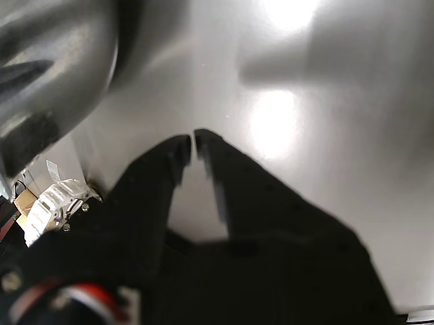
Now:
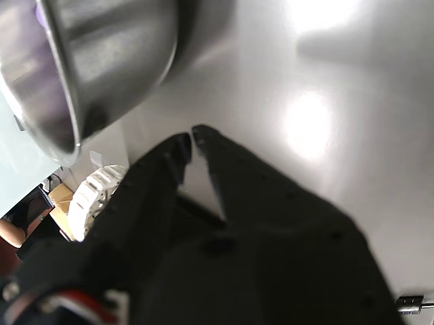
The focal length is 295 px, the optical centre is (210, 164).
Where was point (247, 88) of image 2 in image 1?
[205, 101]
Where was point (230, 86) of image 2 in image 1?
[185, 98]
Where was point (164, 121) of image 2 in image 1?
[114, 135]
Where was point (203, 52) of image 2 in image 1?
[150, 57]
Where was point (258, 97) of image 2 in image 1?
[218, 112]
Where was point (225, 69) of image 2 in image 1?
[177, 77]
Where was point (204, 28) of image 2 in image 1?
[151, 27]
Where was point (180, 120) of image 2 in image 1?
[131, 135]
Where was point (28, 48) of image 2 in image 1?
out of view
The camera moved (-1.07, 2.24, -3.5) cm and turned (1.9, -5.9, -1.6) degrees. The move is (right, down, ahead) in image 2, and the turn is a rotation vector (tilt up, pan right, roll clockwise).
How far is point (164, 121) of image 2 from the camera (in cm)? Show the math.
Match in image 1: (114, 135)
Lens distortion: too large to triangulate
Depth ≈ 26.8 cm
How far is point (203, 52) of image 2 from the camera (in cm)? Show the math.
Match in image 1: (150, 57)
Lens distortion: too large to triangulate
Depth ≈ 19.3 cm
